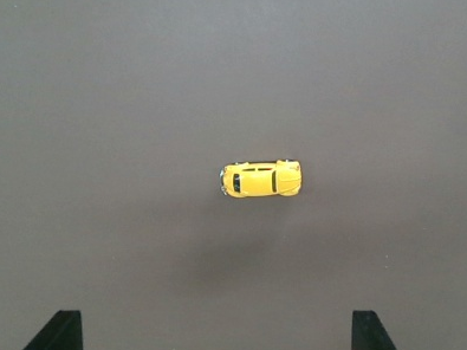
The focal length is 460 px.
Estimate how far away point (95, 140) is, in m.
0.635
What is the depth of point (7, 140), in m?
0.638
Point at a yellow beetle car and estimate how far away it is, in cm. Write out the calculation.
Location: (260, 177)
Endpoints: (220, 179), (300, 177)
Span in the image = sqrt((300 - 220)**2 + (179 - 177)**2) = 80 px
Physical span ~ 10.8 cm
Distance from the camera = focal length * physical span / span in the image = 460 * 10.8 / 80 = 62.1 cm
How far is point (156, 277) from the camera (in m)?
0.664
